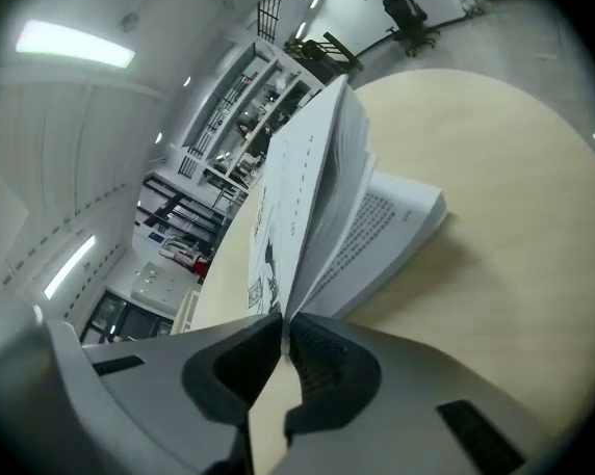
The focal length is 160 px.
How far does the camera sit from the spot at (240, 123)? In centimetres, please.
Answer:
approximately 195.0 centimetres
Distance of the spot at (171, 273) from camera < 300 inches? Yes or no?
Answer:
yes
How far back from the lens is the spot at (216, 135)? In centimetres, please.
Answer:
approximately 181.9 centimetres
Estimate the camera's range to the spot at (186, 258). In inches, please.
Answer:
approximately 158.3 inches
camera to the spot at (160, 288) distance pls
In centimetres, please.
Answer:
approximately 276.8 centimetres
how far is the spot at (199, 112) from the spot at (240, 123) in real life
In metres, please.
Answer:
approximately 0.622 metres
